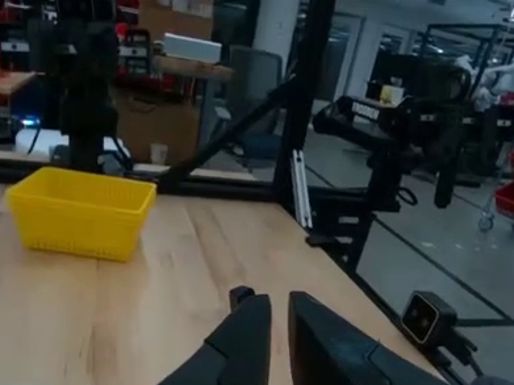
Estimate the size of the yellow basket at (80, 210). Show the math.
Actual span: about 15.0 cm
Edges: (8, 202), (143, 224)
Apparent span = sqrt((143 - 8)^2 + (224 - 202)^2) = 137 px
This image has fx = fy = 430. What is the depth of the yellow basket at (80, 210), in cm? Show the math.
Depth = focal length * actual span / apparent span = 430 * 15.0 / 137 = 47.1 cm
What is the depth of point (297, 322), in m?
0.09
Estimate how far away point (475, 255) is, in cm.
296.4
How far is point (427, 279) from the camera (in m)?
2.48
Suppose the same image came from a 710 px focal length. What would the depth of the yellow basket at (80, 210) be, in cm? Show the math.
Depth = focal length * actual span / apparent span = 710 * 15.0 / 137 = 77.7 cm
